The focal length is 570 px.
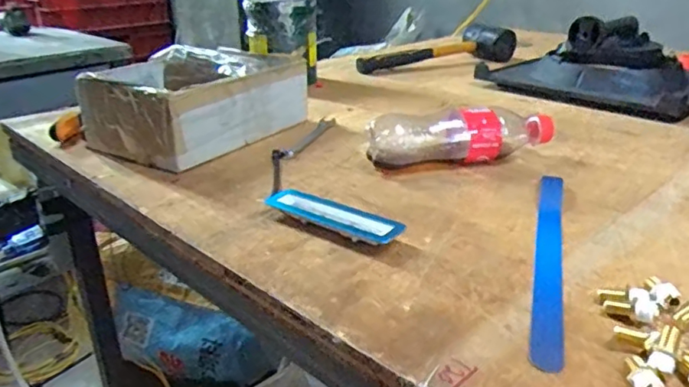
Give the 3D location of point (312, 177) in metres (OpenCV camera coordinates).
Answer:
(-0.030, -0.015, 0.532)

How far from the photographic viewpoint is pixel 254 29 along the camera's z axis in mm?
828

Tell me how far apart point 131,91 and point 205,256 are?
0.202 metres

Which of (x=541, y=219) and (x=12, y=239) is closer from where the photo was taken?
(x=541, y=219)

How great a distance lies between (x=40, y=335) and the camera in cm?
143.8

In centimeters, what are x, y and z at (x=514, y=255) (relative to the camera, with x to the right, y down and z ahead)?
(12.1, 4.4, 40.3)

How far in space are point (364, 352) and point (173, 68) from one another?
1.423 feet

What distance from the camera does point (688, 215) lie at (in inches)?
18.05

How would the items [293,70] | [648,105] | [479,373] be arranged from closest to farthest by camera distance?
[479,373] → [293,70] → [648,105]

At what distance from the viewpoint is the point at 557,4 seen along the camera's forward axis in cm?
127.8

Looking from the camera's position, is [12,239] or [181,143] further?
[12,239]

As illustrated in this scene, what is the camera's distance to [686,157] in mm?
585

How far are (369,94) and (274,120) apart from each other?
0.788 ft

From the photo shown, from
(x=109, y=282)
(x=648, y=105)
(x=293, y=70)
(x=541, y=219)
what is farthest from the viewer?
(x=109, y=282)

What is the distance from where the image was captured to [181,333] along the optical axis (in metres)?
1.161

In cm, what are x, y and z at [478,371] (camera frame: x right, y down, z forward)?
(7.0, 9.3, 29.4)

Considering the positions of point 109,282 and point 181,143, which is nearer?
point 181,143

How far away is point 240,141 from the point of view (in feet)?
1.953

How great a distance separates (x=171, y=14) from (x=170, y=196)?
1582 mm

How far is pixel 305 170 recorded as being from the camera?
21.64 inches

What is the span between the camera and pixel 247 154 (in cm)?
58.6

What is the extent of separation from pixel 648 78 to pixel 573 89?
3.98 inches

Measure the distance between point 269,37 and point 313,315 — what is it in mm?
559
